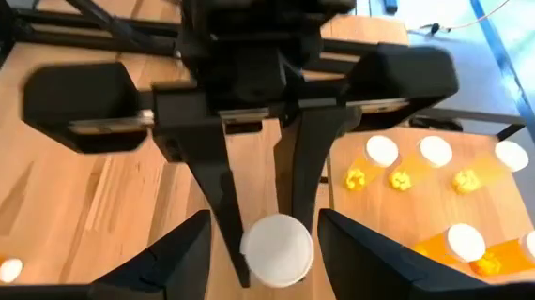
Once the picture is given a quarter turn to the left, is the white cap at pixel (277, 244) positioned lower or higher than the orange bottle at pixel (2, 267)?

higher

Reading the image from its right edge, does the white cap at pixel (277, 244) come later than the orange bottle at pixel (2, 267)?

no

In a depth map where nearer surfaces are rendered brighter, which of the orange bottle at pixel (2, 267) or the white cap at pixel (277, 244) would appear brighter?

the white cap

